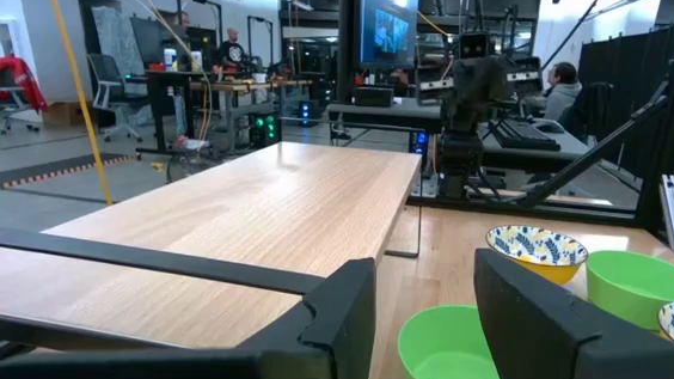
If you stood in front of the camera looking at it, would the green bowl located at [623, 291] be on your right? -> no
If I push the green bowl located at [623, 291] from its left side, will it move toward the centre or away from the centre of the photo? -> away from the centre
